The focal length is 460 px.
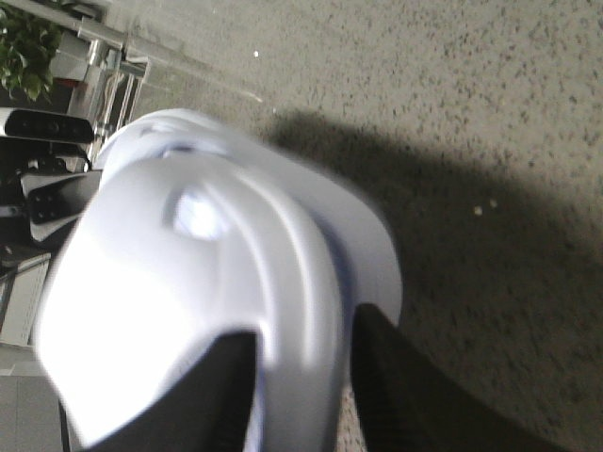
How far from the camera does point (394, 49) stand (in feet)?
0.827

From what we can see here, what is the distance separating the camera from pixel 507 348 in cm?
16.4

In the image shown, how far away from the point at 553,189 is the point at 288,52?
0.812 ft

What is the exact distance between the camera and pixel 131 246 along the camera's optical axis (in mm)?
167

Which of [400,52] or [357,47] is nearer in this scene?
[400,52]

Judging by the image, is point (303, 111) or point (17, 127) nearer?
point (303, 111)

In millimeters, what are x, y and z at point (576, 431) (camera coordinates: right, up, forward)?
(82, -65, 141)

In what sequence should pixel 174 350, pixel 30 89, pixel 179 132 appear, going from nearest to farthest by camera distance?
pixel 174 350, pixel 179 132, pixel 30 89

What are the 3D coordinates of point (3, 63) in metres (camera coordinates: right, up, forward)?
(-0.937, 0.474, 1.442)

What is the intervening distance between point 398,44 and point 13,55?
1562 mm

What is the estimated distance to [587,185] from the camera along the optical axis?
15.4 cm

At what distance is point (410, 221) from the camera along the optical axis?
0.214m

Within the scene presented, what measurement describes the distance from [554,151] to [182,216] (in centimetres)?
13.7

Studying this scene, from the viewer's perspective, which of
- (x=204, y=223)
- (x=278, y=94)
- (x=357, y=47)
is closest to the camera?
(x=204, y=223)

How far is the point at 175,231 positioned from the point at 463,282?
0.114 metres

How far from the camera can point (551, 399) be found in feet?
0.488

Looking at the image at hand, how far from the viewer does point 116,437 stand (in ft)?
0.214

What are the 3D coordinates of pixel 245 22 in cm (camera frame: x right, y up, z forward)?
(-5.8, 18.7, 44.8)

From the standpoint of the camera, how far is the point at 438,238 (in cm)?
19.9

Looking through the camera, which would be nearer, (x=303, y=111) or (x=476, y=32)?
(x=476, y=32)

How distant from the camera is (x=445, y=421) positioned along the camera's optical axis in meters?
0.067

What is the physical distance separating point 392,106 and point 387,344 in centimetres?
17.5

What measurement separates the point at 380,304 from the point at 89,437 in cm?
11.1
